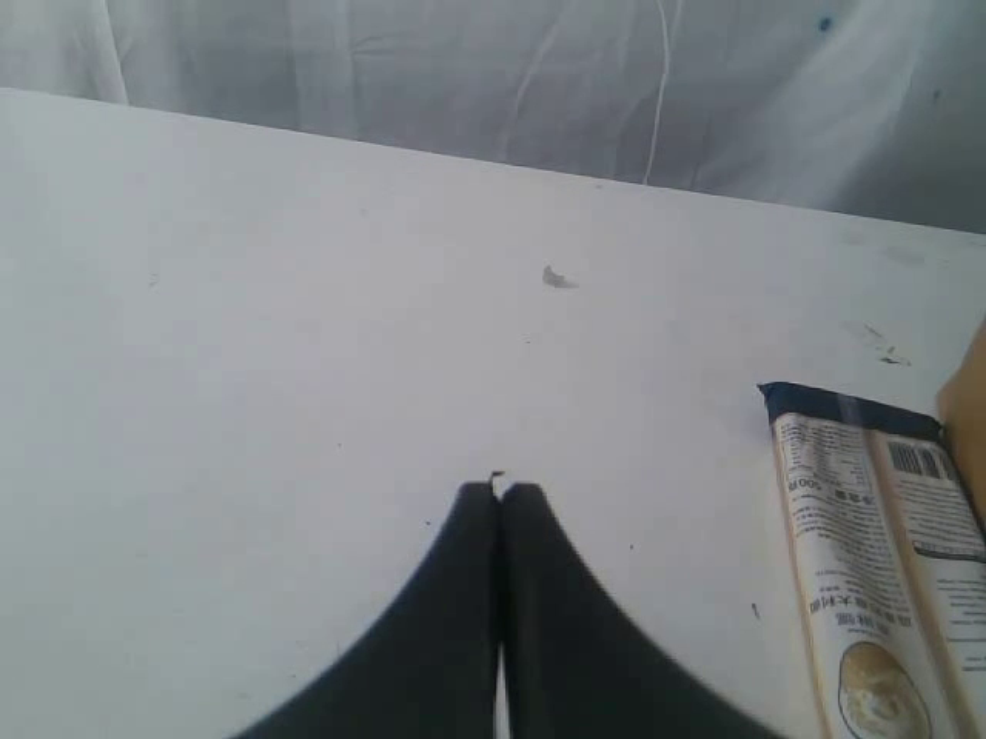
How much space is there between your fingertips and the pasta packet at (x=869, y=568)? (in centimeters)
25.1
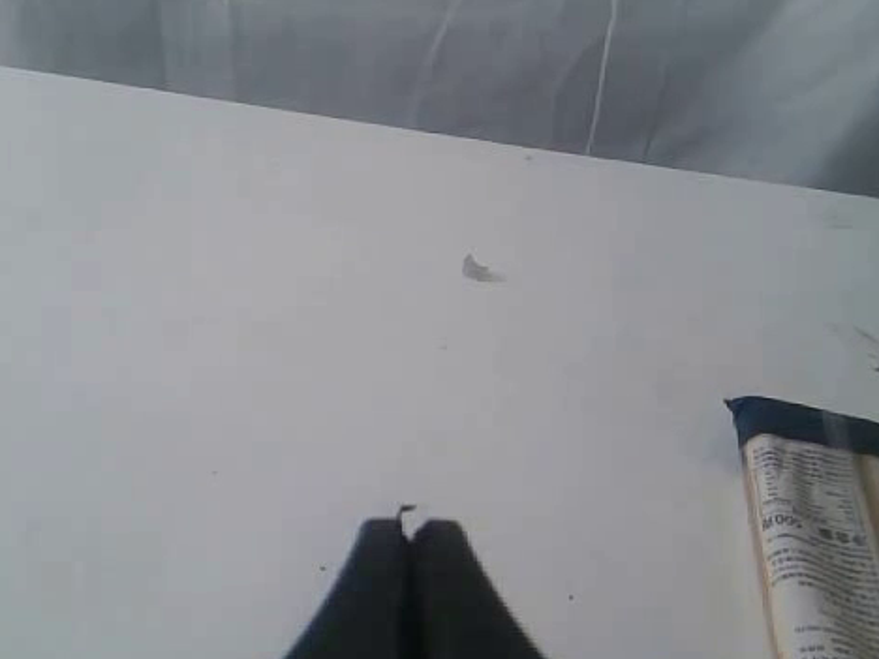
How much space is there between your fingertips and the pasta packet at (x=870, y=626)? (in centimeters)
25.2
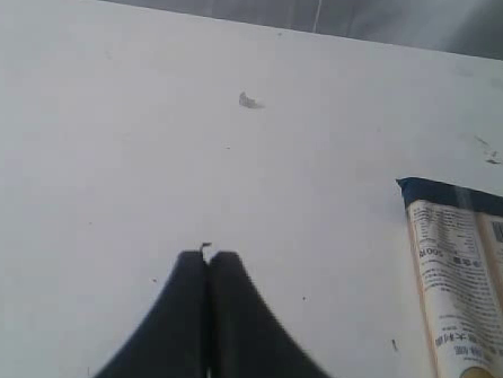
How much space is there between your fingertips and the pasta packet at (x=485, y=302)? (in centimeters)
27.3
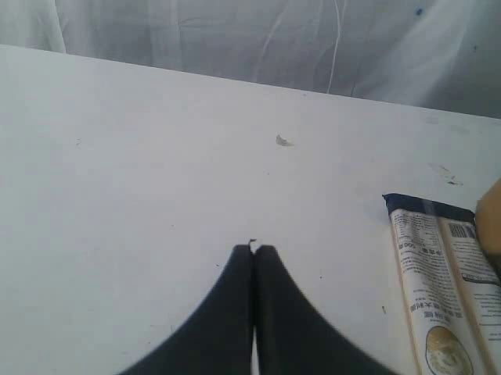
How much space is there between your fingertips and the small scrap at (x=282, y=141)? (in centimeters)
42.7
